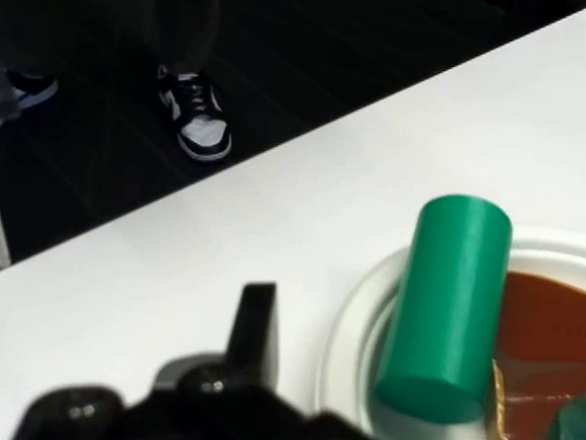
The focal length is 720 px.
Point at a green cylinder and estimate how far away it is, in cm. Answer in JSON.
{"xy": [432, 380], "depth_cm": 18.6}
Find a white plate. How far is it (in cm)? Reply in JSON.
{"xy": [577, 259], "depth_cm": 24.9}
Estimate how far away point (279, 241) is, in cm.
25.3
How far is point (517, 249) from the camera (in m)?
0.249
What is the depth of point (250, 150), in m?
1.517
